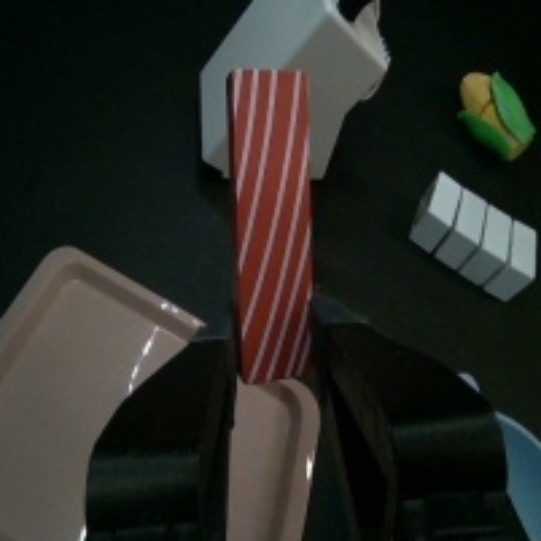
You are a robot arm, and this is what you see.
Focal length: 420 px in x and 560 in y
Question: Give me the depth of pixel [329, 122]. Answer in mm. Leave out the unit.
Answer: 325

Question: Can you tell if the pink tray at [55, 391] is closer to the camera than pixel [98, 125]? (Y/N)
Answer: Y.

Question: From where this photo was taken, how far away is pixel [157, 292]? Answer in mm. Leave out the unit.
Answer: 314

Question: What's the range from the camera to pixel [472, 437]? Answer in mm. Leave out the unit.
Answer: 74

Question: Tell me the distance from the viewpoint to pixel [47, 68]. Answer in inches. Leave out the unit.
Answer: 14.5

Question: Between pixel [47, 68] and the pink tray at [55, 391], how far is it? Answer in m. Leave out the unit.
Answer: 0.226

